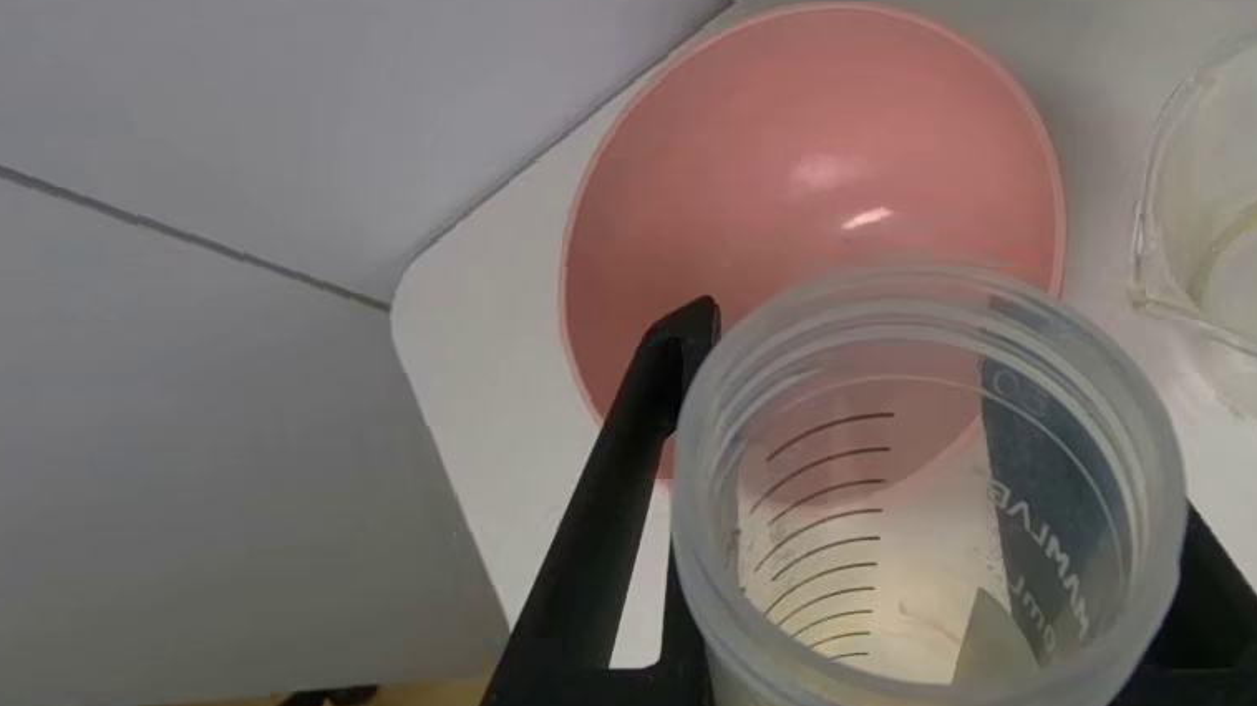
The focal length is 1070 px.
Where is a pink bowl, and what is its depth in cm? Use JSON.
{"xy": [829, 143], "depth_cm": 34.7}
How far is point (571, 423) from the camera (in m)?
0.408
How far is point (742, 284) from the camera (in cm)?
36.5
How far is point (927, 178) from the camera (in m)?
0.336
